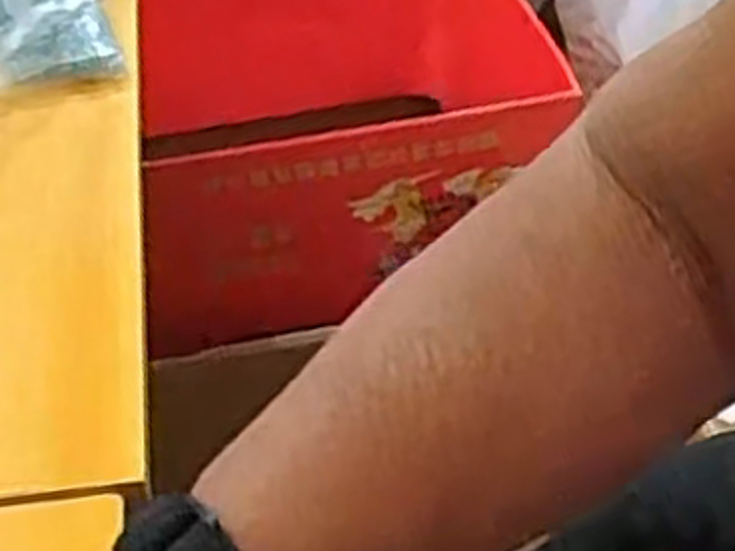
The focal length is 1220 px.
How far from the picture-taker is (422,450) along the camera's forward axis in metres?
0.318

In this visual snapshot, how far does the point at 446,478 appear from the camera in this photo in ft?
1.050

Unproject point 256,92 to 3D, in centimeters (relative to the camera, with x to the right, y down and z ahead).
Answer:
(-11.0, -17.9, 118.4)

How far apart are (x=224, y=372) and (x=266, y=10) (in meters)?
0.413

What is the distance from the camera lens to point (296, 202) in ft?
2.868

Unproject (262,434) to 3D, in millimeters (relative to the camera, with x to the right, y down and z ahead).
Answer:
(-29, 43, 332)

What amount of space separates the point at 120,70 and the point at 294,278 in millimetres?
307

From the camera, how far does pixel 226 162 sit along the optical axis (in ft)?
2.782

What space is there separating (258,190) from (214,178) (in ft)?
0.109

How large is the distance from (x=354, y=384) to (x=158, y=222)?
553 mm

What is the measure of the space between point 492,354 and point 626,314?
0.116ft

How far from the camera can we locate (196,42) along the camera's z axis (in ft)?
3.703

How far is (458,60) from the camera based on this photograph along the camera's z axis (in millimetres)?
1223

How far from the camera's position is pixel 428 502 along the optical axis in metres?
0.320

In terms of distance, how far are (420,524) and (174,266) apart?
1.925ft

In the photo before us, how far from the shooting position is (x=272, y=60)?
3.827 feet

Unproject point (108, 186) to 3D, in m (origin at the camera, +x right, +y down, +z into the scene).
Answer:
(-0.124, -0.043, 0.571)

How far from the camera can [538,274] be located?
0.321 meters
